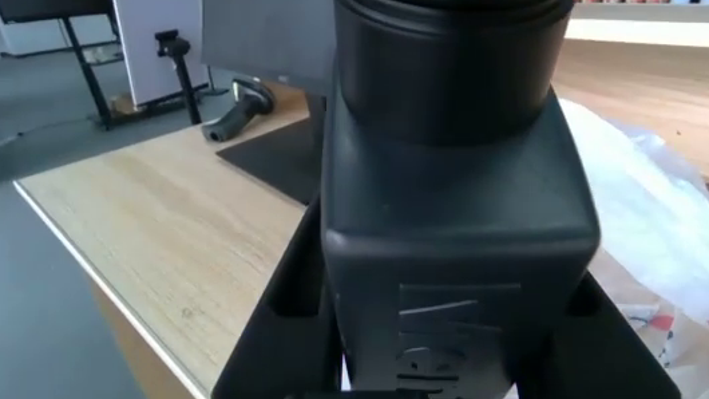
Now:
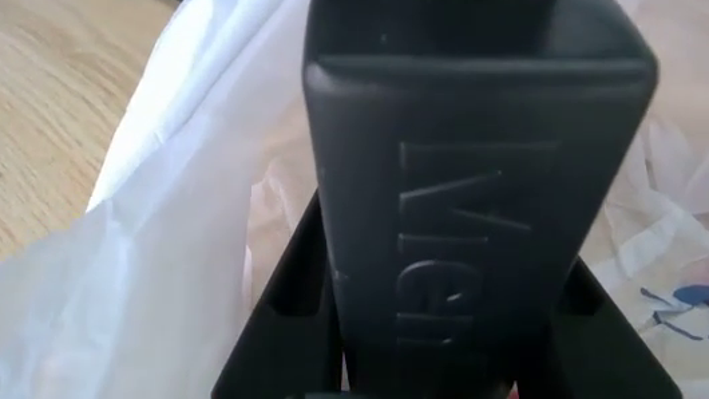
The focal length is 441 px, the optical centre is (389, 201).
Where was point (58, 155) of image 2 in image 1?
[242, 294]
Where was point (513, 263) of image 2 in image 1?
on the gripper
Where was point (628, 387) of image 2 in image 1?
on the gripper
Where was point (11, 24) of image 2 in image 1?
[195, 216]
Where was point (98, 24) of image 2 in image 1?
[243, 214]
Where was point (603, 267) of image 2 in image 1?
hidden
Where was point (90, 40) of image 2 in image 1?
[241, 225]
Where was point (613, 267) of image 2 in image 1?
hidden
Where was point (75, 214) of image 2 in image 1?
hidden
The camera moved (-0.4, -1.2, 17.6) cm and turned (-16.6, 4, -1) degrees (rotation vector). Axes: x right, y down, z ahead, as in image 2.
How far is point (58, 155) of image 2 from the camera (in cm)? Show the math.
Same point in image 1: (242, 294)
Lens distortion: small
Corrected for the turn = (242, 294) rotated by (16.6, -4, 1) degrees = (209, 163)
Shift in x = 209 - 58 = 151 px
Pixels from centre = 209 - 389 = -180 px
Depth = (focal length * move right - pixels from centre * move ahead) / shift = (441 * (-0.4) - (-180) * 17.6) / 151 = (-176.4 - (-3168)) / 151 = 2991.6 / 151 = 19.8 cm
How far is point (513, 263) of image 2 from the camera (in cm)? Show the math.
Same point in image 1: it moves with the camera, so can't triangulate
Depth ~ 6.0 cm
